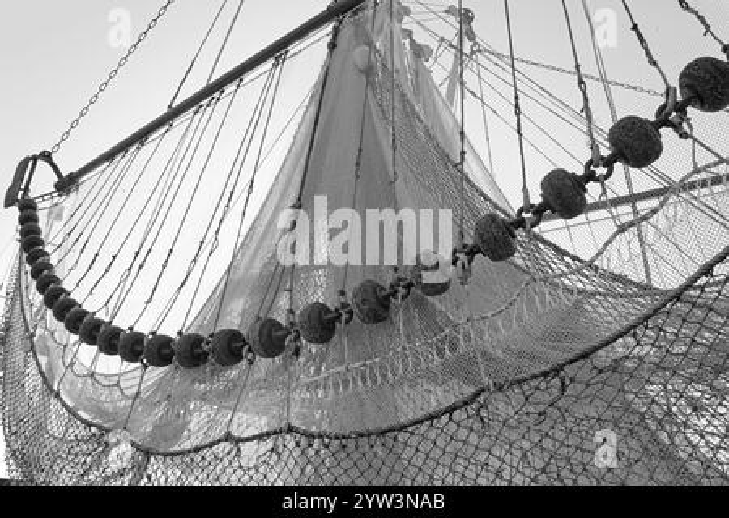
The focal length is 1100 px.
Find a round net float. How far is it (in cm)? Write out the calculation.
Position in the image: (635, 141)
Opposite edges: (616, 123), (656, 159)
Size in pixels = sqrt((656 - 616)^2 + (159 - 123)^2) = 54 px
Actual size: about 19.0 cm
Depth = focal length * actual size / size in pixels = 1100 * 19.0 / 54 = 387.0 cm
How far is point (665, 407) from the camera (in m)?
4.079
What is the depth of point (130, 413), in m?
5.589
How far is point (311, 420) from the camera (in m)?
4.785
